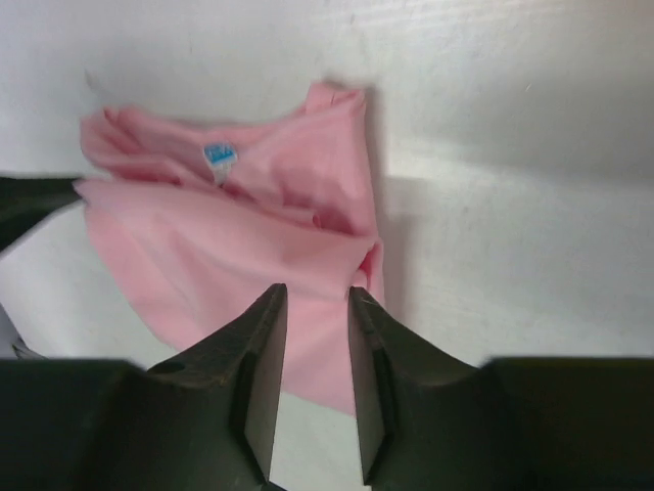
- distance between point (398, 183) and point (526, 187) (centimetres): 6
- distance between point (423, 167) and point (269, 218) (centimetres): 9
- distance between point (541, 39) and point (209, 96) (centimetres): 18
